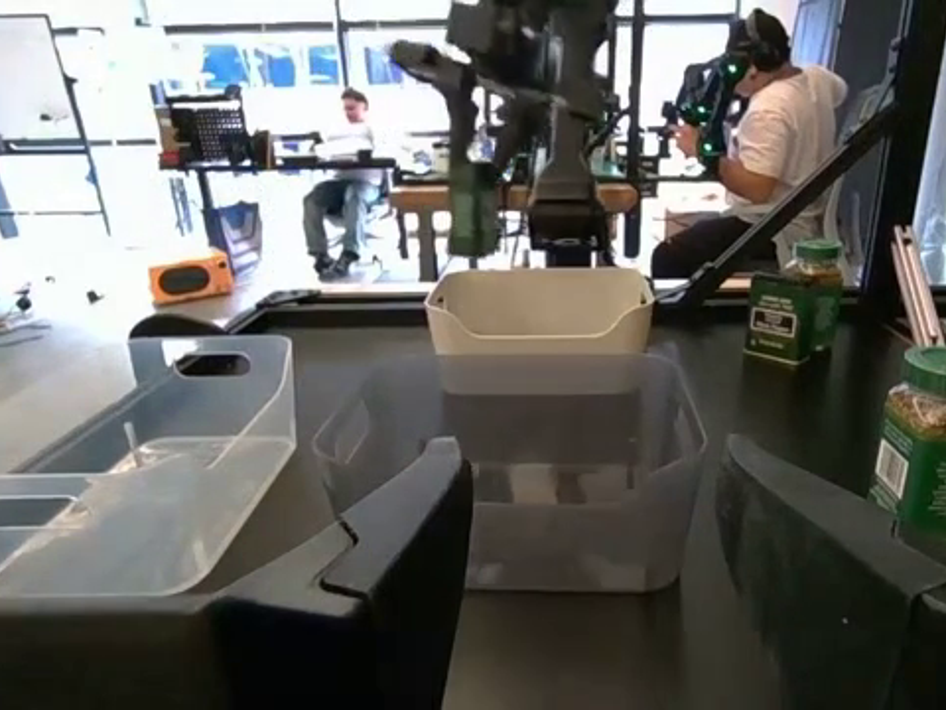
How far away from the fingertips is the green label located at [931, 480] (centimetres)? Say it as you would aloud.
thirty-four centimetres

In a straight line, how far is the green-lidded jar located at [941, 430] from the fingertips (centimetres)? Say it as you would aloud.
thirty-three centimetres

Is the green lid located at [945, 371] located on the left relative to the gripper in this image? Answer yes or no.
no

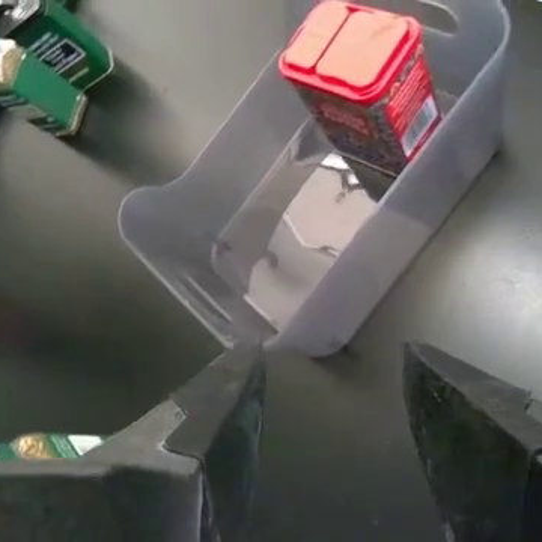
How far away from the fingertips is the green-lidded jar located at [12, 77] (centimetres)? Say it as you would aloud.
forty-four centimetres

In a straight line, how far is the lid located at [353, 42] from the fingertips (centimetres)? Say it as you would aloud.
eighteen centimetres

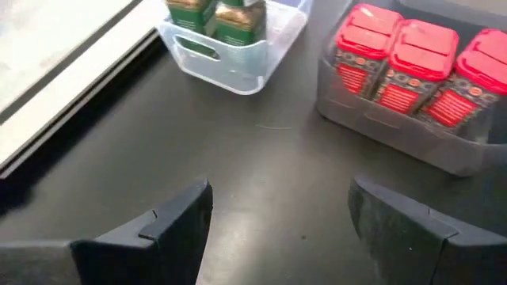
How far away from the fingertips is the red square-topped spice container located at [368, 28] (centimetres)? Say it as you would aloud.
twenty centimetres

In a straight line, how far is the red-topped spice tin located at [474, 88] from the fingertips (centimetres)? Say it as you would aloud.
twenty-one centimetres

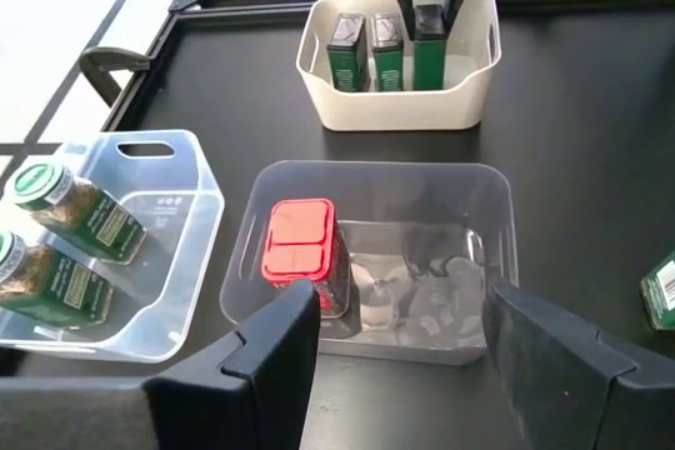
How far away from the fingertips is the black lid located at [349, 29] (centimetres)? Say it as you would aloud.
thirty-seven centimetres

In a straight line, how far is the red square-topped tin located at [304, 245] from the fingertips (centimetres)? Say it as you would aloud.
eighteen centimetres

